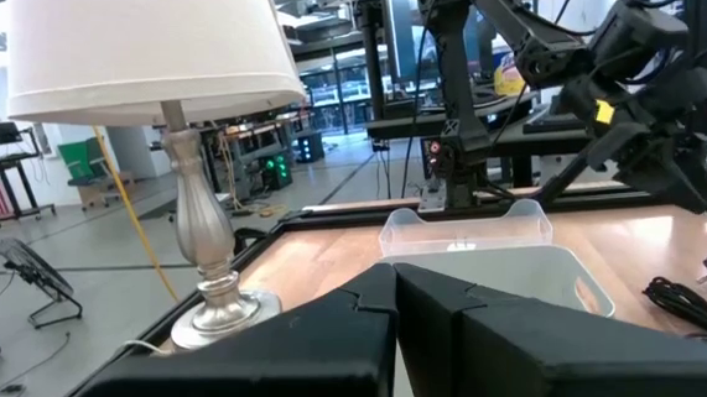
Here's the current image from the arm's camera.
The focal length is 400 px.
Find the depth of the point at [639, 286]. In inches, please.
18.0 inches
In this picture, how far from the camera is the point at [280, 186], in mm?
4534 millimetres
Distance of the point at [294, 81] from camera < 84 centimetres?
yes
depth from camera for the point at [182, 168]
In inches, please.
16.4 inches
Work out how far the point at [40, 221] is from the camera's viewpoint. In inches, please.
207.3 inches
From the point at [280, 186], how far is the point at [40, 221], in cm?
346.8 centimetres
